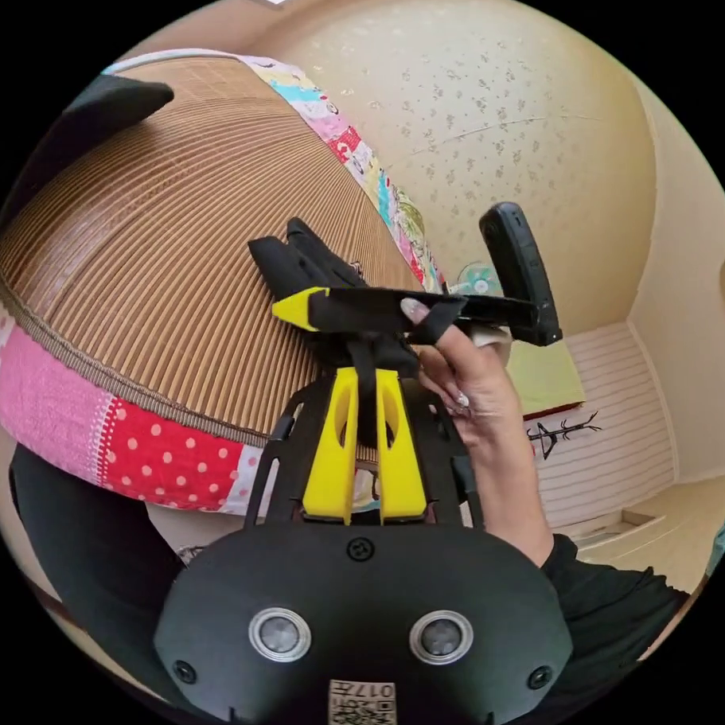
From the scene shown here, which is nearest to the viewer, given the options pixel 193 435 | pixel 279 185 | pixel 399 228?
pixel 193 435

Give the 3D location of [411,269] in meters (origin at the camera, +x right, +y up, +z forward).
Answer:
(0.270, 0.529, 1.195)

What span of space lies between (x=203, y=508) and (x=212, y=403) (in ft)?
0.396

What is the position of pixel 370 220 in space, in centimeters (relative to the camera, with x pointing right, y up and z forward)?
(2.8, 58.7, 83.0)

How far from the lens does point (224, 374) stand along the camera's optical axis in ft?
0.743

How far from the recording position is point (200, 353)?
0.686ft

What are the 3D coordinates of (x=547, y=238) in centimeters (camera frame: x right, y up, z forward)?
(191.1, 134.0, 164.7)

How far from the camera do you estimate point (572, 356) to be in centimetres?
261.2

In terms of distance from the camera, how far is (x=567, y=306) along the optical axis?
90.25 inches

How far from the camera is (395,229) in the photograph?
121.3 cm

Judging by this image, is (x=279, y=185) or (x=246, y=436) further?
(x=279, y=185)

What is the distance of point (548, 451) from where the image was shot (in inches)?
86.99

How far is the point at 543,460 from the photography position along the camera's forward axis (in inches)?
91.23

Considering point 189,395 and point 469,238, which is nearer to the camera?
point 189,395

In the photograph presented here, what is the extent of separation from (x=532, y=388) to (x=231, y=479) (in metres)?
3.399

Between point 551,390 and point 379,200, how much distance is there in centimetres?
303.4

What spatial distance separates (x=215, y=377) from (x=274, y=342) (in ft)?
0.334

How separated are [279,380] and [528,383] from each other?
131.11 inches

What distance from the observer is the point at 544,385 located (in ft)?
7.965

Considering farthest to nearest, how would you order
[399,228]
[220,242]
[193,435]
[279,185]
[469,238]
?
[469,238] → [399,228] → [279,185] → [220,242] → [193,435]

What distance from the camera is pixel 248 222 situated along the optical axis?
307mm

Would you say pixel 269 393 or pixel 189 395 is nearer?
pixel 189 395

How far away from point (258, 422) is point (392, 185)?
2029 millimetres
